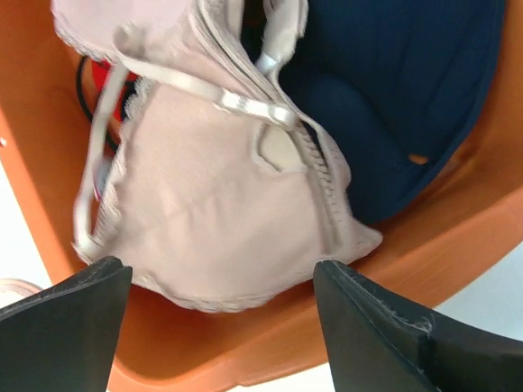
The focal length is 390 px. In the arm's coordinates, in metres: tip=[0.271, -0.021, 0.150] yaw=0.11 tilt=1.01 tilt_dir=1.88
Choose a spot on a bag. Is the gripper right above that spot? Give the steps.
Bag: pixel (223, 212)
Where the gripper would land: (253, 262)
Gap right in the image ≈ -0.013 m
Gap up in the image ≈ 0.026 m
Image right, in the arm's axes = (cos(yaw), sin(yaw)) = (cos(0.11), sin(0.11)) = (0.994, 0.110)
Image up, in the arm's axes = (-sin(yaw), cos(yaw)) = (-0.110, 0.994)
Move = gap right * image right + gap up * image up = -0.013 * (0.994, 0.110) + 0.026 * (-0.110, 0.994) = (-0.016, 0.024) m
New position = tip + move = (0.271, -0.021) + (-0.016, 0.024) = (0.255, 0.003) m
Length of the move = sqrt((-0.016)^2 + 0.024^2) = 0.029 m
Lined up (within 0.02 m)? 0.029 >= 0.02, so no
